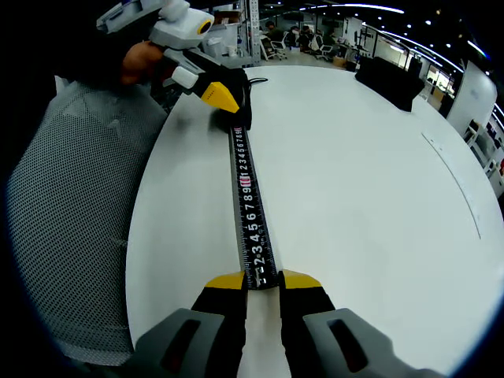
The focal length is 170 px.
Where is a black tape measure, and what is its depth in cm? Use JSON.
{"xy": [261, 276], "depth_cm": 11.0}
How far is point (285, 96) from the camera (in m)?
0.303
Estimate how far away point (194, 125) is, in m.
0.258
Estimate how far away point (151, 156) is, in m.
0.223
